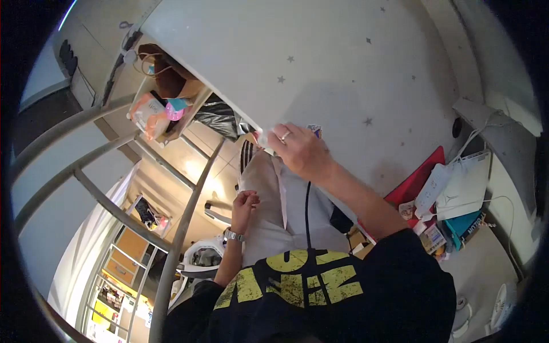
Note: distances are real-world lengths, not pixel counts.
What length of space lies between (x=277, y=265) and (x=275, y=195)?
44.6 cm

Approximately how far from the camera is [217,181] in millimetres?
1254

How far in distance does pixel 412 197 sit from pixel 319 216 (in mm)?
342

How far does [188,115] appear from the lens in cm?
50.3

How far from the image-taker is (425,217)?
0.475 meters

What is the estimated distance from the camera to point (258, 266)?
279 millimetres

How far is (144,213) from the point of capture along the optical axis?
1.284 metres

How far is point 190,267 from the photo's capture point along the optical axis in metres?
0.808

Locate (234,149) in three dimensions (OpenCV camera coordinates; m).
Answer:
(-0.304, -0.187, 1.126)

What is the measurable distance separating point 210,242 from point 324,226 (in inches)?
28.87

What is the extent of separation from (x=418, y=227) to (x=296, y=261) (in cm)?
57.1

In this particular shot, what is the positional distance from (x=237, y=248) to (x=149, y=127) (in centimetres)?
44.0

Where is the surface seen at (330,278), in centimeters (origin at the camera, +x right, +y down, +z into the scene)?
(7.7, 15.8, 23.8)

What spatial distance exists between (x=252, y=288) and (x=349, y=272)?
0.483 ft

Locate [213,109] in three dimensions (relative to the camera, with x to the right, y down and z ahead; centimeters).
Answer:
(-27.3, -27.8, 64.0)

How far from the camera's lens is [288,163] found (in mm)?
298

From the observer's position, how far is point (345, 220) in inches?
21.29

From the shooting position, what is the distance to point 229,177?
1.245 m
